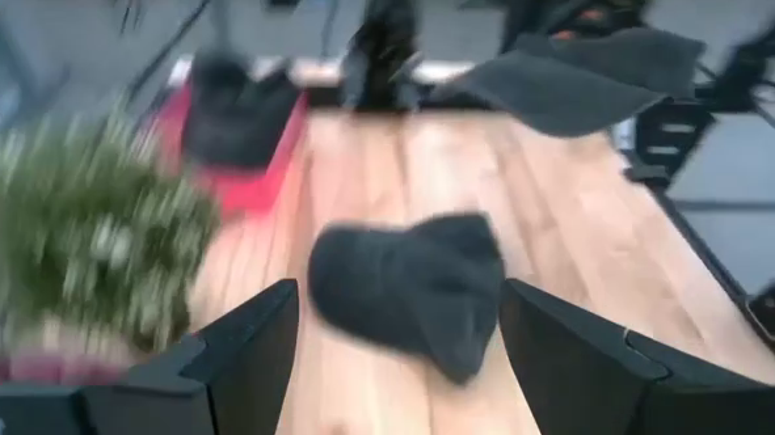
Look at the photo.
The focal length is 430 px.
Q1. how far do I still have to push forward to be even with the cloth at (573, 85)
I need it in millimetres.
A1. 250 millimetres

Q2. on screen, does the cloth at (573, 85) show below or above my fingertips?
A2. Above

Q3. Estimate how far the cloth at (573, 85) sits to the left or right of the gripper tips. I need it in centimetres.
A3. Right by 15.3 centimetres

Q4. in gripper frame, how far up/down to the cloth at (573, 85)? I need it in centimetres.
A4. Up by 4.7 centimetres

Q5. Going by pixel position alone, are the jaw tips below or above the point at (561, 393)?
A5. Above

